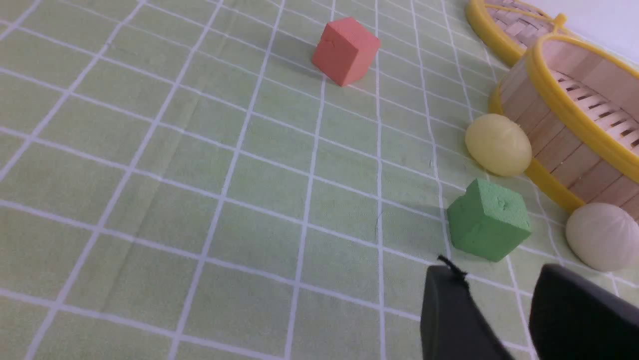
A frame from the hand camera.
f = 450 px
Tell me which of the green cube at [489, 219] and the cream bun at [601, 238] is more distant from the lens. the cream bun
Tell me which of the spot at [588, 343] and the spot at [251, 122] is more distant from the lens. the spot at [251, 122]
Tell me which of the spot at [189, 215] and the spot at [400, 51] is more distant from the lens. the spot at [400, 51]
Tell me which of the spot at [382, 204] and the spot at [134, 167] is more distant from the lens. the spot at [382, 204]
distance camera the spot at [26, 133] approximately 22.5 cm
